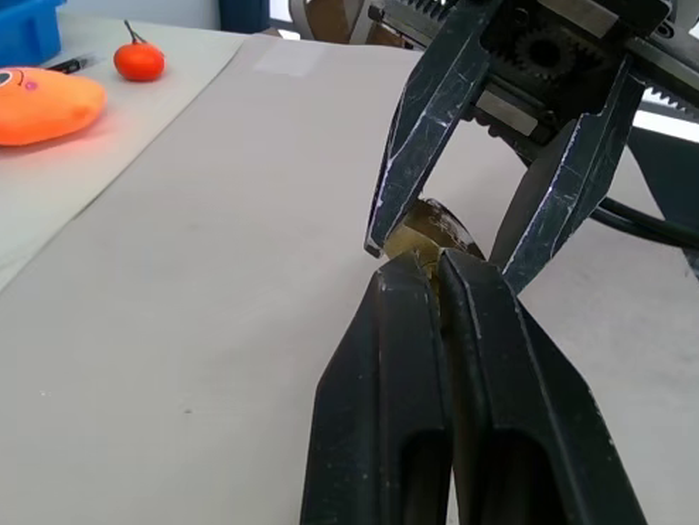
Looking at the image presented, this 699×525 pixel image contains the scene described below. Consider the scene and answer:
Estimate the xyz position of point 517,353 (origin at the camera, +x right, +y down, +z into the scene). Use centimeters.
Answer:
(2.0, 1.1, 6.7)

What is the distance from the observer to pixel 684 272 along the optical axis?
1.088 ft

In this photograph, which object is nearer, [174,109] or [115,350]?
[115,350]

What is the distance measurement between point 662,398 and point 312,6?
0.924 meters

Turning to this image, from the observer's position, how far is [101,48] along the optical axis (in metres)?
0.598

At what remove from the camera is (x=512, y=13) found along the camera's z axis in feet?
0.425

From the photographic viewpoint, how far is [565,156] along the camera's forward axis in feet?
0.378

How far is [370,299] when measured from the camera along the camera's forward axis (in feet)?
0.263

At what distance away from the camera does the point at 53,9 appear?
55.5 centimetres

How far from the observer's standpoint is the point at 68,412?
243 mm

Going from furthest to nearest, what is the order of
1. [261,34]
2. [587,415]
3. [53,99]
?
[261,34]
[53,99]
[587,415]

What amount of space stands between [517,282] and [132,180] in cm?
34.8

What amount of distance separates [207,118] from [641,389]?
1.274ft

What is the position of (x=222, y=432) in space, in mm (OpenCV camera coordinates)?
(-52, 70, 236)

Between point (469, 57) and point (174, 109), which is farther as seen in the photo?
point (174, 109)

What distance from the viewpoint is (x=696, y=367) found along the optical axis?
274 mm

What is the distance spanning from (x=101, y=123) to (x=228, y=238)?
0.205 m

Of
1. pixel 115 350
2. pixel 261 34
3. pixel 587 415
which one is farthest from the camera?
pixel 261 34

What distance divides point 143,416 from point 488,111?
0.188m

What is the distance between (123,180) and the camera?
15.60 inches

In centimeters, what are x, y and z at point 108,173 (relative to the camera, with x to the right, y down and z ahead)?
(-17.1, -6.4, 40.1)

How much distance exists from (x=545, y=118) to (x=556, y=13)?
0.087 ft

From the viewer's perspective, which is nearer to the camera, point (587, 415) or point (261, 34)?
point (587, 415)
